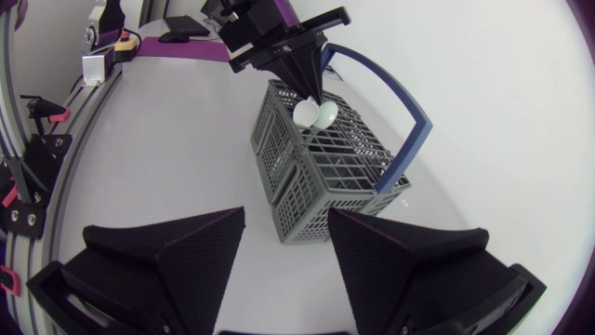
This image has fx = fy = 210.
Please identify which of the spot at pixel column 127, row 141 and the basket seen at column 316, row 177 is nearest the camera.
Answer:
basket seen at column 316, row 177
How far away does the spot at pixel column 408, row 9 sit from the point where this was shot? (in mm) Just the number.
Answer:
606
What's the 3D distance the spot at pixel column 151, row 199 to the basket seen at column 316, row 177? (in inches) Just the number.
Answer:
8.1
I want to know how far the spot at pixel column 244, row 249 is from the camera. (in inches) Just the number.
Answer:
9.1
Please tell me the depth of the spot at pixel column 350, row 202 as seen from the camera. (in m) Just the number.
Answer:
0.206
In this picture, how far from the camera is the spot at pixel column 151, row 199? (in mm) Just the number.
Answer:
224
